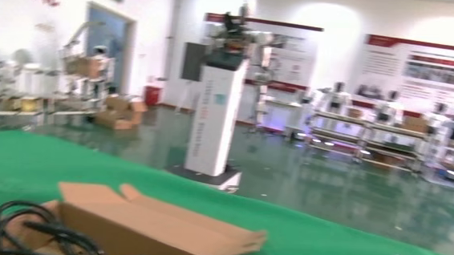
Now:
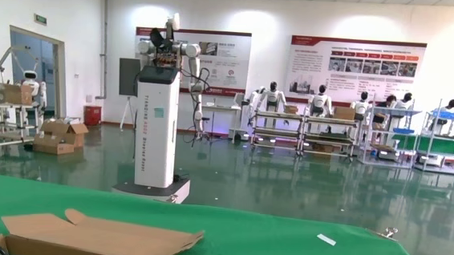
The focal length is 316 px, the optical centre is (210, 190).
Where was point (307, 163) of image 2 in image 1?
[363, 173]
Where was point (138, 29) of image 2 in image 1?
[208, 15]
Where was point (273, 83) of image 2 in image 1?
[340, 84]
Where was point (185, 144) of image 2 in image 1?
[241, 135]
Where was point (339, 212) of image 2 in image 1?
[392, 229]
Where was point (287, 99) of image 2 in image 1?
[352, 101]
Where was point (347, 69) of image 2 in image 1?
[425, 76]
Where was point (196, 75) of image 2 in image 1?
[263, 65]
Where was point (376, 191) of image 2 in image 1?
[438, 213]
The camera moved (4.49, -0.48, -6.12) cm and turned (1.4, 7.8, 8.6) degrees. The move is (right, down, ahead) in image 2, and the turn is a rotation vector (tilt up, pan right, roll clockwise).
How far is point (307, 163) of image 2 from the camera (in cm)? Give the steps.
Match in image 1: (363, 173)
Lens distortion: small
Corrected for the turn = (363, 173) rotated by (-1.4, -7.8, -8.6) degrees = (309, 163)
Disparity in x = 309 - 307 = 2 px, too small to triangulate
Depth ≈ 526.5 cm
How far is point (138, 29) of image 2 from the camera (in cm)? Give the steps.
Match in image 1: (208, 15)
Lens distortion: small
Corrected for the turn = (208, 15) rotated by (-1.4, -7.8, -8.6) degrees = (139, 28)
Disparity in x = 139 - 138 = 1 px, too small to triangulate
Depth ≈ 624.5 cm
